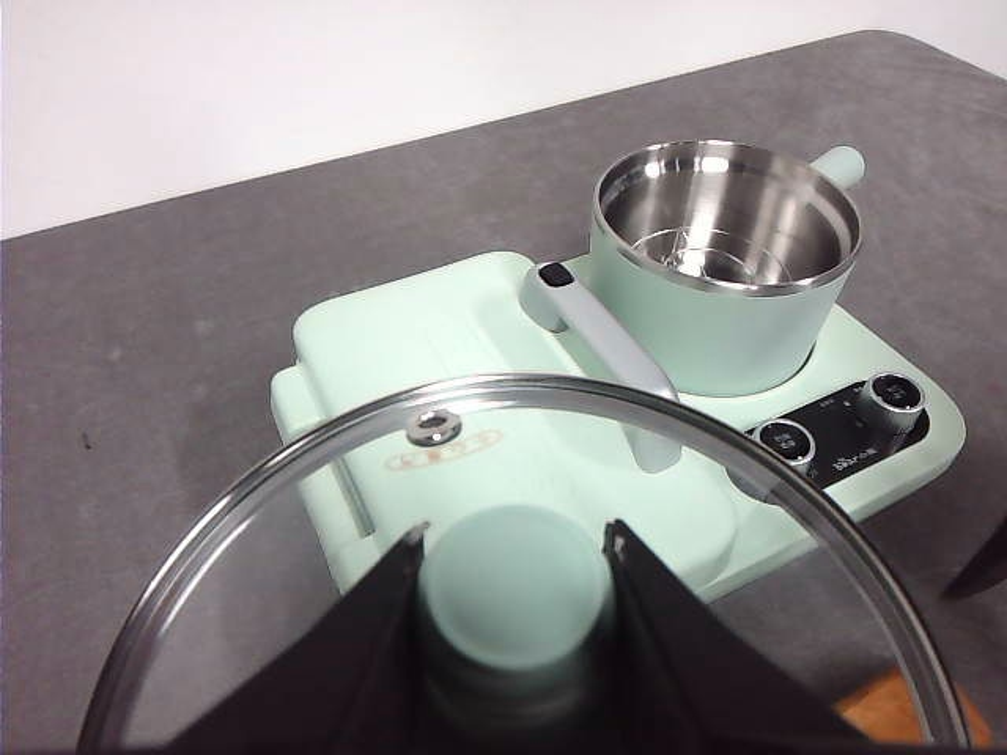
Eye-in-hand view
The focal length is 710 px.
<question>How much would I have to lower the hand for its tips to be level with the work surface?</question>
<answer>Roughly 27.1 cm</answer>
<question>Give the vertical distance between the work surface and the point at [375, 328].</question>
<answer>Roughly 8.8 cm</answer>
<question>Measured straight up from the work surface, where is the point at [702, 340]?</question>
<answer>Roughly 10.3 cm</answer>
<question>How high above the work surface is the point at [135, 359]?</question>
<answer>Roughly 0.0 cm</answer>
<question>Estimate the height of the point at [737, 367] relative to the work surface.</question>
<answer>Roughly 8.3 cm</answer>
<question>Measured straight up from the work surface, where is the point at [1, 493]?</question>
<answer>Roughly 0.0 cm</answer>
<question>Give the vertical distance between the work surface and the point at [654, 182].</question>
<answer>Roughly 12.1 cm</answer>
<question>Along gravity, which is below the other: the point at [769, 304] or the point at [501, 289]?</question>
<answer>The point at [501, 289]</answer>
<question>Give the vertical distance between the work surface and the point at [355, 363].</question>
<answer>Roughly 8.8 cm</answer>
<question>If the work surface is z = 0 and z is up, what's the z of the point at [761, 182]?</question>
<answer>Roughly 12.3 cm</answer>
